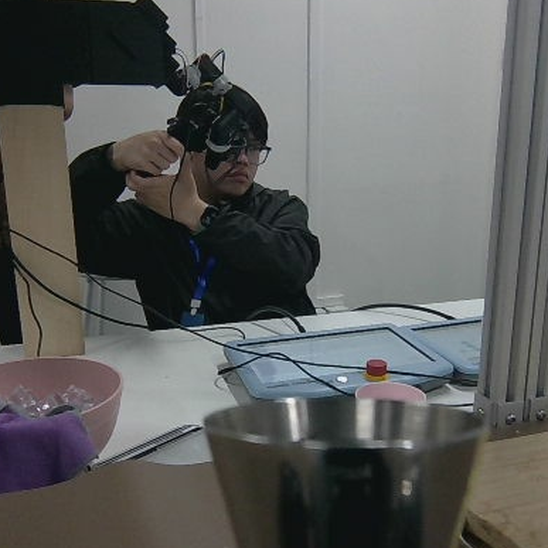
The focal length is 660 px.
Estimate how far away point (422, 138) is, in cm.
268.8
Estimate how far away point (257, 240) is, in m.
1.283
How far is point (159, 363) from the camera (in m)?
1.042
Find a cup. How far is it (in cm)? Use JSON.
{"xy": [344, 517], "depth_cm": 13.1}
